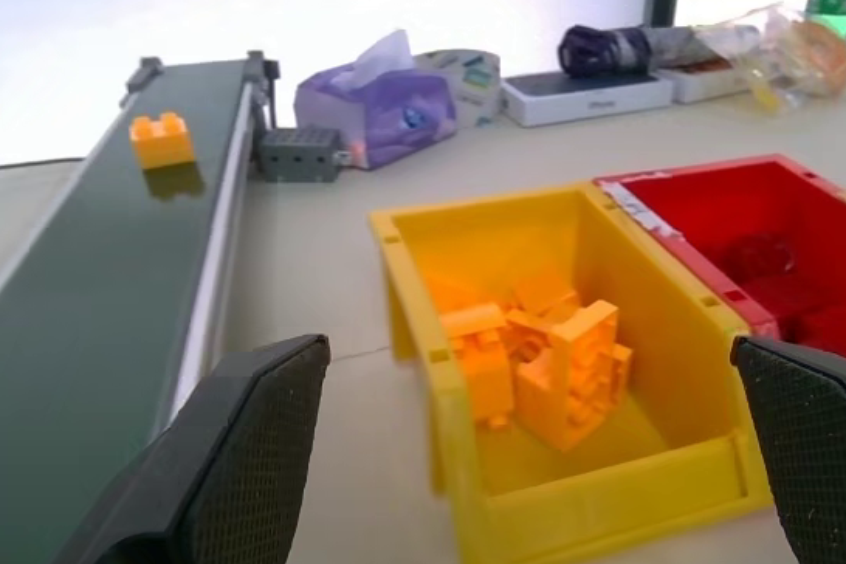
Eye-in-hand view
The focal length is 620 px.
**Question:** open gripper how much for the block located at x=160, y=143, in m? Number only.
**Answer:** 0.035

